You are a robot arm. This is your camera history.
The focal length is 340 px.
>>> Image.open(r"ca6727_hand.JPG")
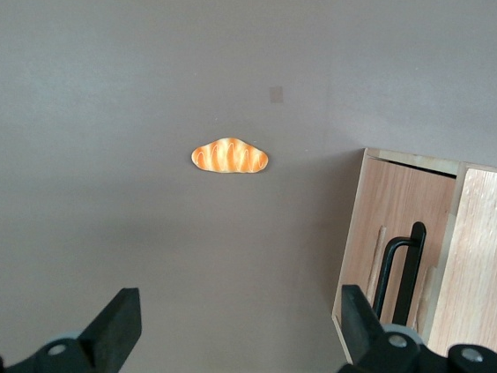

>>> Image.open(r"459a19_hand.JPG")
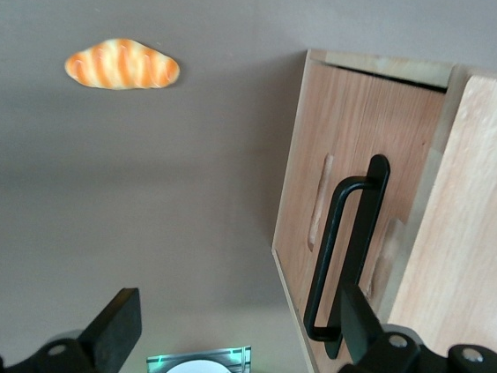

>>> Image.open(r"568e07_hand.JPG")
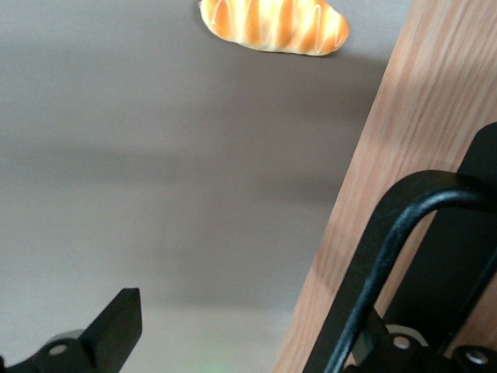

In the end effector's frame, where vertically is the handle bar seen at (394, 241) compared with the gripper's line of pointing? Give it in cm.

3.9 up

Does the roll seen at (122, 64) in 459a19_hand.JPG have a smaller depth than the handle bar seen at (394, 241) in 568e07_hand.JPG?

Nope

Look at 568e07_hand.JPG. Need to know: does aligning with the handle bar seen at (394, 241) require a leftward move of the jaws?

Nope

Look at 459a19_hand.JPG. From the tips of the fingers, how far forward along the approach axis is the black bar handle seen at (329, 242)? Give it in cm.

12.4

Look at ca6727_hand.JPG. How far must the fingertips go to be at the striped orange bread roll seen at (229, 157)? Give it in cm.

44.6

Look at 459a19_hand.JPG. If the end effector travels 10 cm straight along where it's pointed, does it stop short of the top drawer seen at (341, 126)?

Yep

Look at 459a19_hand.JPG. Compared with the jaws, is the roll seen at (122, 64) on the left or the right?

left

